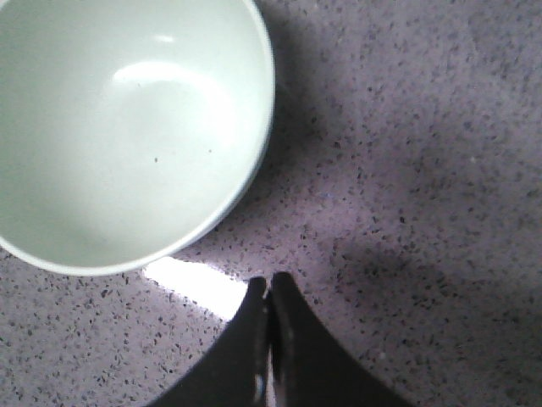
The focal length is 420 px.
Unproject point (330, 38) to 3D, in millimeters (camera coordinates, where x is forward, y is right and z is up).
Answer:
(202, 30, 74)

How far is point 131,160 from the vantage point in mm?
202

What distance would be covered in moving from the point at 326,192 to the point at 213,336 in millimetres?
83

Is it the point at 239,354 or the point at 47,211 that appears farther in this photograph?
the point at 47,211

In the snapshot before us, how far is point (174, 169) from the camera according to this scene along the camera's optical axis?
0.650 feet

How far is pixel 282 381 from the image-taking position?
0.273 feet

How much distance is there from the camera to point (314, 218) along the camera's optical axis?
19.0cm

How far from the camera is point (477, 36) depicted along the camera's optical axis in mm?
189

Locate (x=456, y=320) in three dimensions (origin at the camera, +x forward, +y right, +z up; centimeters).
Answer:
(17.3, 7.7, -5.2)

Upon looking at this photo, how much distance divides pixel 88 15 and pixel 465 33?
171 millimetres

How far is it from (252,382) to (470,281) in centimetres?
13.8

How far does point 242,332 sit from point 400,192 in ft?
0.403

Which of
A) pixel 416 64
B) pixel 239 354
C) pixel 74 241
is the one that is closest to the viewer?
pixel 239 354

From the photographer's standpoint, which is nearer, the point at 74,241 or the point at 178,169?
the point at 74,241

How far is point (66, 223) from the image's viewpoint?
0.177 meters

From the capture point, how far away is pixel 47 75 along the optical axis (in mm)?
194

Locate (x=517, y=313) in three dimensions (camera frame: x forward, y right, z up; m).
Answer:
(0.169, 0.100, -0.048)

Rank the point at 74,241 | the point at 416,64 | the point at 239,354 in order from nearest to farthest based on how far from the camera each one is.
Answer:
the point at 239,354
the point at 74,241
the point at 416,64

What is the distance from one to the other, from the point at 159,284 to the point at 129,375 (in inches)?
1.69

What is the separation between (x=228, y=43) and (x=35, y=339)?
0.554ft

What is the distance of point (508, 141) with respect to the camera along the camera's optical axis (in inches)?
7.07

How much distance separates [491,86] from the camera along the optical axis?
184 mm
